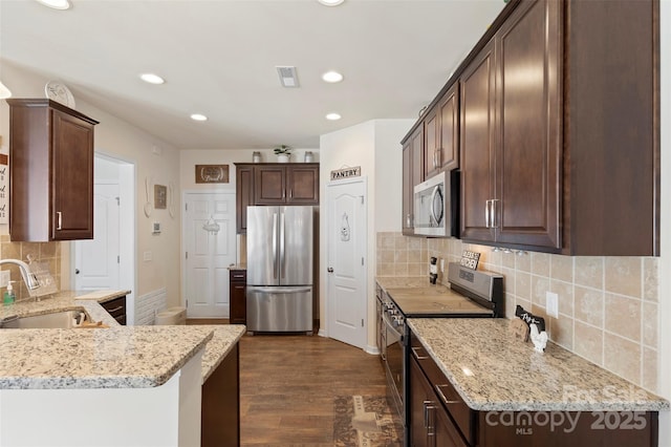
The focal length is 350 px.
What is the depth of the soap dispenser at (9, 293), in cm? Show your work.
Edges: (9, 280), (9, 305)
True size ≈ 17.6 cm
Size in the image = 305 − 280 = 25 px
Depth = focal length × true size ÷ size in the image = 350 × 17.6 ÷ 25 = 246.4 cm
